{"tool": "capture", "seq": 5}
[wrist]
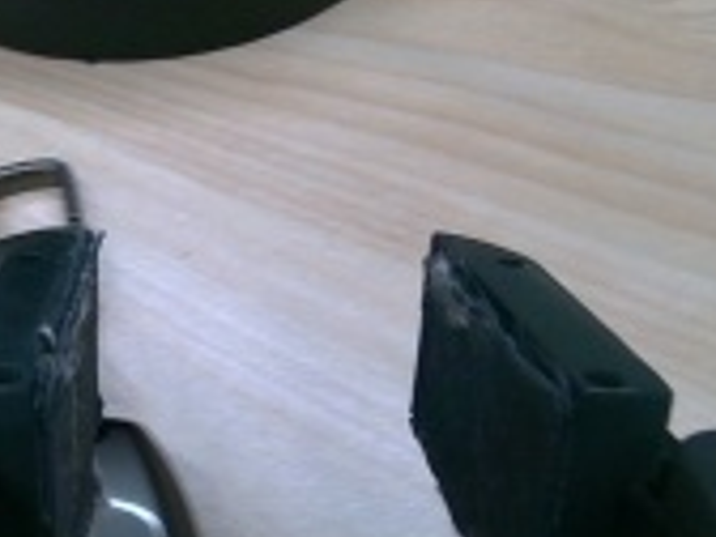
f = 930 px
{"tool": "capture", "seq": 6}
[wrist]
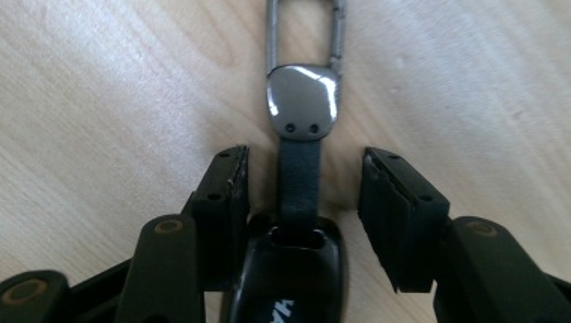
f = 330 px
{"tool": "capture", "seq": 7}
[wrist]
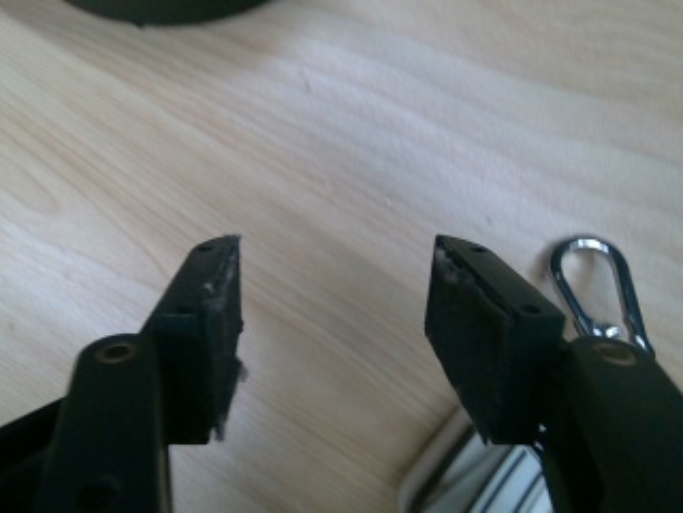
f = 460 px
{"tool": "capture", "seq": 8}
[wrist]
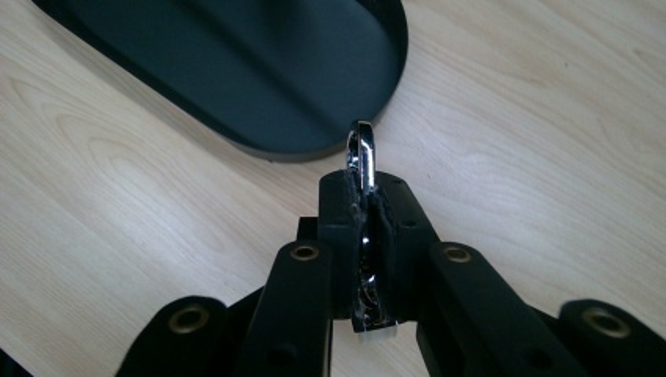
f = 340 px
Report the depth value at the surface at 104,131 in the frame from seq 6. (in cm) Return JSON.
{"result_cm": 10.1}

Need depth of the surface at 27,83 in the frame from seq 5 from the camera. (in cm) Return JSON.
{"result_cm": 20.2}

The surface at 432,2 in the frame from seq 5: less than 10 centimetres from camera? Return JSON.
{"result": false}

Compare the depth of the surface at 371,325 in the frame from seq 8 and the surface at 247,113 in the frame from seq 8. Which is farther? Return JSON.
{"result": "surface at 247,113 in the frame from seq 8"}

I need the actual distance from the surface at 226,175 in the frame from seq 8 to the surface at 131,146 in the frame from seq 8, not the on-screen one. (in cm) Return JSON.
{"result_cm": 7.2}

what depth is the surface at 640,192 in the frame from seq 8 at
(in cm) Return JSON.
{"result_cm": 23.4}

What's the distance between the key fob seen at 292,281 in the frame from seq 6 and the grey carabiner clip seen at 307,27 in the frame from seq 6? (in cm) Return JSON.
{"result_cm": 7.0}

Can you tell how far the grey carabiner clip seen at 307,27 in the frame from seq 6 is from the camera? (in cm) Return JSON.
{"result_cm": 9.3}

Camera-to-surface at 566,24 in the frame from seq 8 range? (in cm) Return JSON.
{"result_cm": 25.2}

